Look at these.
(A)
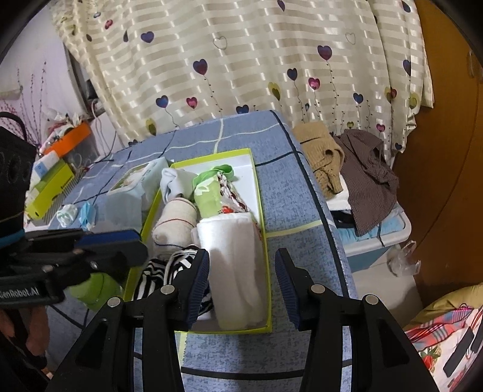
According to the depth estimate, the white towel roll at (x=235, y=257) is 14.3 centimetres from the camera.
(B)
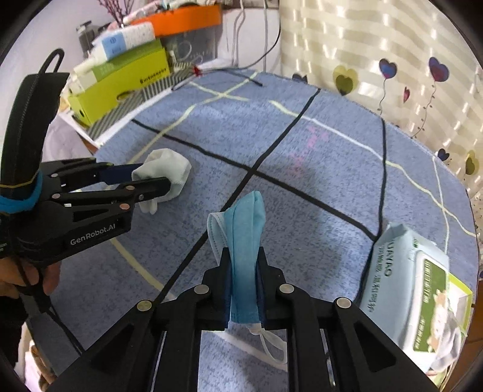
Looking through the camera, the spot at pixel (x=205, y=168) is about 22.0 centimetres away.
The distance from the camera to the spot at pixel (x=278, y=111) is 28.3 centimetres.
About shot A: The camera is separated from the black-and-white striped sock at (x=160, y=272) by 16.9 centimetres.
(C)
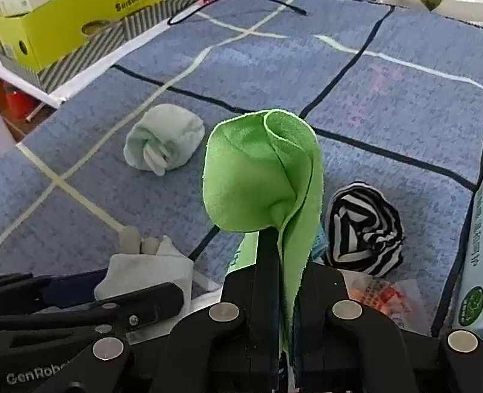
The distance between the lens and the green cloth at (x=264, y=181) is 11.4 centimetres.
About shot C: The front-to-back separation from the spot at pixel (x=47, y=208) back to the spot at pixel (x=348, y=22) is 13.8 centimetres.
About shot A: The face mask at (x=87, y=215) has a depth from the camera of 29.3 centimetres.
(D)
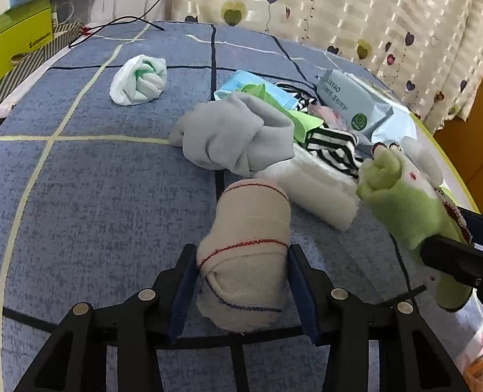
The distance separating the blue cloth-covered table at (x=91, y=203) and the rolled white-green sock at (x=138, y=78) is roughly 13.1 centimetres.
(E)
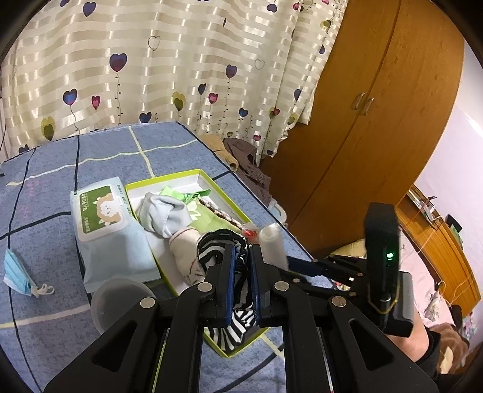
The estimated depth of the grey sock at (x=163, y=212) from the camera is 21.8 centimetres.
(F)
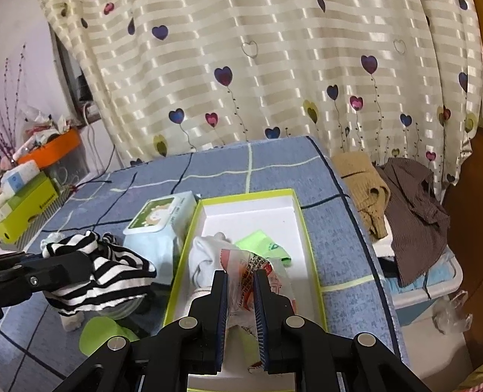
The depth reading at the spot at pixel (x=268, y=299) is 9.4 centimetres.
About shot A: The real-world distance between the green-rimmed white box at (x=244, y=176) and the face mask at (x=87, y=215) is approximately 34.0 centimetres.
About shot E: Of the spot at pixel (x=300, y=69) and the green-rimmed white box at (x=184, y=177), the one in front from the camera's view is the green-rimmed white box at (x=184, y=177).
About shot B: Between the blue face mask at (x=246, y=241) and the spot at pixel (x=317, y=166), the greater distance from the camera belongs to the spot at pixel (x=317, y=166).
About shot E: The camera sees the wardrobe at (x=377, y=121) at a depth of 62.2 centimetres.
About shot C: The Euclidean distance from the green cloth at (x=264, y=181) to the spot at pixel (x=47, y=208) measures 26.5 centimetres.
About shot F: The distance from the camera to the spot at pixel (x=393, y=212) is 57.6 centimetres.
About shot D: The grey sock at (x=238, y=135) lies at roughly 14.5 centimetres from the camera.
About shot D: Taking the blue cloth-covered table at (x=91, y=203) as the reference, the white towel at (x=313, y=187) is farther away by 3.7 centimetres.
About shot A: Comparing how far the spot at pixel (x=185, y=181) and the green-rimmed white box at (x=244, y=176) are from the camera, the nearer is the spot at pixel (x=185, y=181).
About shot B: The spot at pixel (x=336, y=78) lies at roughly 32.0 centimetres from the camera.
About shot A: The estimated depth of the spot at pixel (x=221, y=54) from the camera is 48.5 centimetres.
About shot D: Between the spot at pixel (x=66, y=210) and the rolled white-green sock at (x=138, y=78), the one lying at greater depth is the rolled white-green sock at (x=138, y=78).
